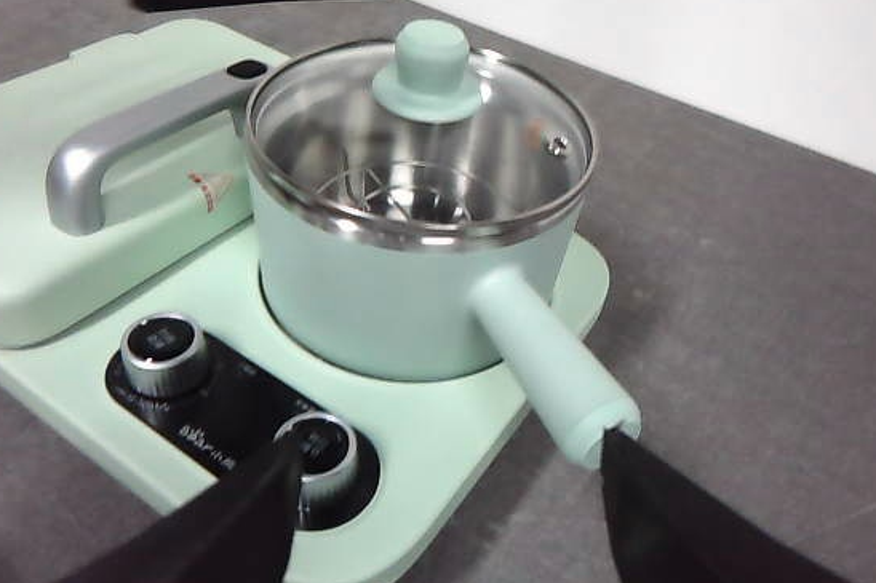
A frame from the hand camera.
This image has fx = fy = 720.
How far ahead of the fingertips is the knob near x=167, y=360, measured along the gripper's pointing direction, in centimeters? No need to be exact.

roughly 17 centimeters

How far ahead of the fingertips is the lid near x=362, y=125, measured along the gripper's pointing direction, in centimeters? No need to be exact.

roughly 26 centimeters

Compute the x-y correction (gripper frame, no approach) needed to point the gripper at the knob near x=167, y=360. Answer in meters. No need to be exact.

0.12 meters to the left / 0.07 meters down

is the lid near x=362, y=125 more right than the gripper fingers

no

